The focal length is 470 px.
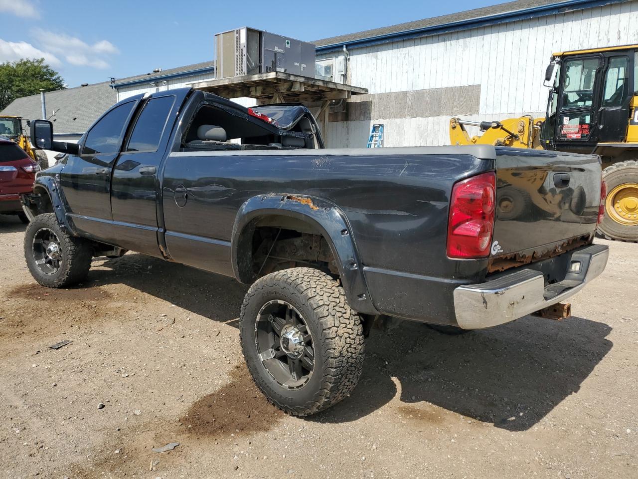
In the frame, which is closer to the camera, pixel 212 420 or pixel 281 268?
pixel 212 420

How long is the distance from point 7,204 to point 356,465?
898 cm

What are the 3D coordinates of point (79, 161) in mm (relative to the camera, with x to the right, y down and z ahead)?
(-2423, -786, 4727)

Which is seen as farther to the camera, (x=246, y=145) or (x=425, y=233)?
(x=246, y=145)

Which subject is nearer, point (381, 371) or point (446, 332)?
point (381, 371)

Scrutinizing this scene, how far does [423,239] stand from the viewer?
2.25 metres

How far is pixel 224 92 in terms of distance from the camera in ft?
49.1

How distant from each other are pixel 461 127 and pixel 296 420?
31.6 ft

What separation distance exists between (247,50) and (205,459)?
12.2m

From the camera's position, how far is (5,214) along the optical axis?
10078 mm

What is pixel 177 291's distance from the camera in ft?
17.2

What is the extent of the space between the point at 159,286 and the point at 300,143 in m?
2.32

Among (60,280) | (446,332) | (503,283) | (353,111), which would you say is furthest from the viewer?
(353,111)

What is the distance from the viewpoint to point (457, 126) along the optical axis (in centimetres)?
1098

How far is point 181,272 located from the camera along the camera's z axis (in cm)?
586

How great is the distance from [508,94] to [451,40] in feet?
7.48

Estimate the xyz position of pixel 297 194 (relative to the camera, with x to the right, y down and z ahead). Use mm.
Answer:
(-126, -268, 2768)

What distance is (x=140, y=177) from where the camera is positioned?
392 cm

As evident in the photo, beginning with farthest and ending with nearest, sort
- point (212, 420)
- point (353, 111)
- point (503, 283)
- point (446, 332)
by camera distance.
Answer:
point (353, 111) → point (446, 332) → point (212, 420) → point (503, 283)

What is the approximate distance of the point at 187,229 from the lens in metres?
3.59

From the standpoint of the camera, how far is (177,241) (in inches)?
145

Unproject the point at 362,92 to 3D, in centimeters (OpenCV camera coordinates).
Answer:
(135, -458, 1456)

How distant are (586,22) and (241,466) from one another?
1241cm
